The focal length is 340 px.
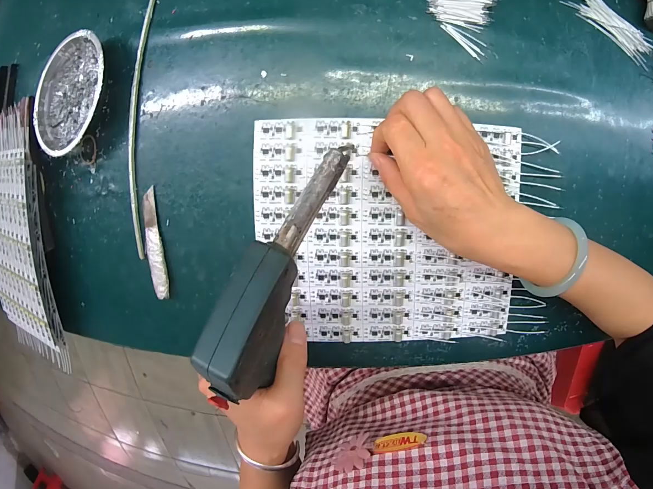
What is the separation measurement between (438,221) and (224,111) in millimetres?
202

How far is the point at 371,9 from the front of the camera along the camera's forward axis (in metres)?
0.243

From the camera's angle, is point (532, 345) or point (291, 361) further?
point (532, 345)

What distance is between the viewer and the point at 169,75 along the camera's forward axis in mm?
272

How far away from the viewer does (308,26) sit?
0.821 ft

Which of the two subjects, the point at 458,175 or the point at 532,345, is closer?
the point at 458,175

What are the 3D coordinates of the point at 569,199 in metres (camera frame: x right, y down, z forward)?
(0.226, -0.041, 0.258)

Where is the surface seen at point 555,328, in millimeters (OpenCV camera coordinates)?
(230, 92, 286)

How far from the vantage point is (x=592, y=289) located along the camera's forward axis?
0.683ft

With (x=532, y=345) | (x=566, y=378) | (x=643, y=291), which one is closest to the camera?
(x=643, y=291)

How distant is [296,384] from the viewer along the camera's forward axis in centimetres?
21.2

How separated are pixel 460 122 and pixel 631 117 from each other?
0.745 ft

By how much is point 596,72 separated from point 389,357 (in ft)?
1.178

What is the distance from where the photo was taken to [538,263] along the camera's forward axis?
21.1 centimetres

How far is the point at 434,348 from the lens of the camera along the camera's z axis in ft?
0.998

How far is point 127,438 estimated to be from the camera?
60.30 inches

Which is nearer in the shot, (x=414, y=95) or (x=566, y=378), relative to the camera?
(x=414, y=95)

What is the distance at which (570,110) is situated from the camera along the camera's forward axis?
240mm

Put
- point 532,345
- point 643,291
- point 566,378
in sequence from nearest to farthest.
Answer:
point 643,291, point 532,345, point 566,378

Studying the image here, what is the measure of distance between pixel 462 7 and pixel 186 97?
0.260 meters

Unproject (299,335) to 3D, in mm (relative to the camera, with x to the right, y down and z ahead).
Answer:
(-20, 61, 227)

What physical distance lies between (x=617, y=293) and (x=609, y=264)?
2.7cm

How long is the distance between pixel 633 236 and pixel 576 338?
13.3 cm
